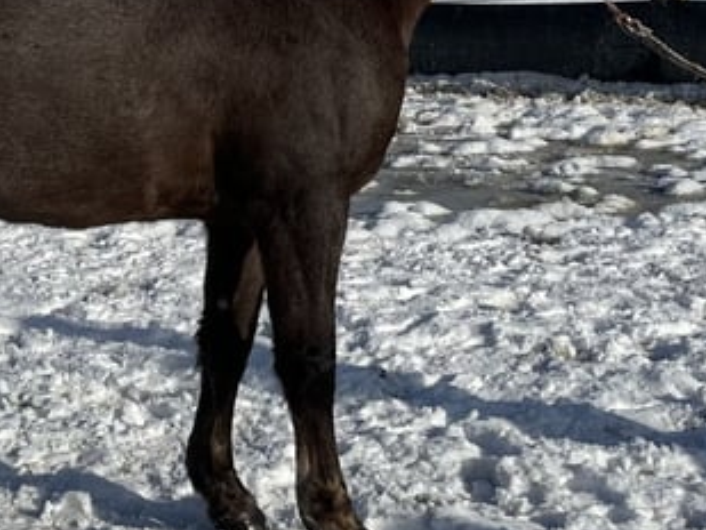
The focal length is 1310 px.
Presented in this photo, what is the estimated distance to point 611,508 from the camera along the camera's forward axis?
376 cm

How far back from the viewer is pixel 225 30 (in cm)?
330

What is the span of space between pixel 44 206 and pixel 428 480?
1408 mm

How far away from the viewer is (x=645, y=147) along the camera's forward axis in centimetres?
886

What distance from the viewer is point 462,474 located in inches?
159

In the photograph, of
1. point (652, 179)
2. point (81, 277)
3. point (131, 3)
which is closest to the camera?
point (131, 3)

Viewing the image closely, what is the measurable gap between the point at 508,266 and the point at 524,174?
217 centimetres

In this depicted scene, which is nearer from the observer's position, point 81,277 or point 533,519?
point 533,519

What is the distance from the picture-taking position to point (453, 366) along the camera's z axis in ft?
15.9

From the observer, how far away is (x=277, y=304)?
3.40m

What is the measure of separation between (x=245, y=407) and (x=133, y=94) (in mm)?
1575

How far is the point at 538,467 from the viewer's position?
3982mm

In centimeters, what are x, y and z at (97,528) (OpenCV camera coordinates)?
(-71, 72, 366)

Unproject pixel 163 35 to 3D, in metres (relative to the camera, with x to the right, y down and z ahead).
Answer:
(-0.48, -0.58, 3.26)

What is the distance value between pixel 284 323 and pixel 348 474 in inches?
30.1

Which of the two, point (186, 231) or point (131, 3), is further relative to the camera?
point (186, 231)

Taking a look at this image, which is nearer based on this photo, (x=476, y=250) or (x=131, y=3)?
(x=131, y=3)

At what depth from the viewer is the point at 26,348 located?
5048 mm

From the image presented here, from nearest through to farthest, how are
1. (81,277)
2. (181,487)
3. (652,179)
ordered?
(181,487), (81,277), (652,179)

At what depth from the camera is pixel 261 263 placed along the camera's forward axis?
353 centimetres

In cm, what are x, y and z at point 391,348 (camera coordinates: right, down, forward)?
(14, 30, 500)

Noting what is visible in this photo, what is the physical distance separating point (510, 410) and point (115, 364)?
4.76 feet

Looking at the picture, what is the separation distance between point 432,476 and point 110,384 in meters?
1.30
